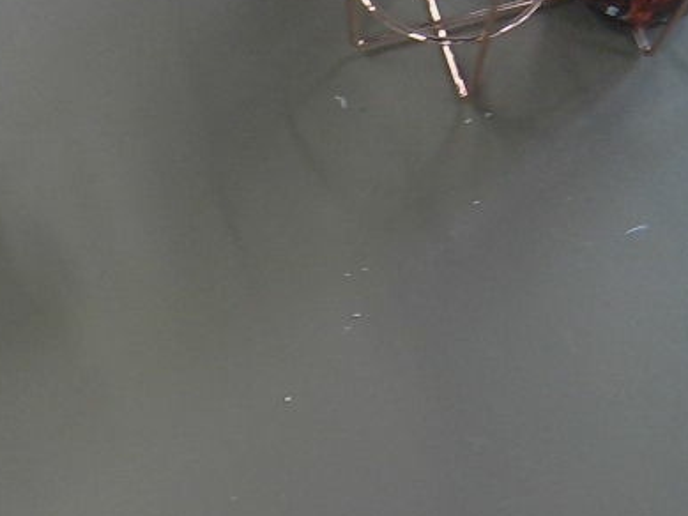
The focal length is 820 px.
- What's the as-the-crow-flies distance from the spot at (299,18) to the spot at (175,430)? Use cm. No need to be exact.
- 21 cm
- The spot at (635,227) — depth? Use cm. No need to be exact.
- 38 cm
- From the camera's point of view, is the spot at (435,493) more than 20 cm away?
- Yes
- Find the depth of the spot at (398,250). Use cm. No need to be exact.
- 38 cm
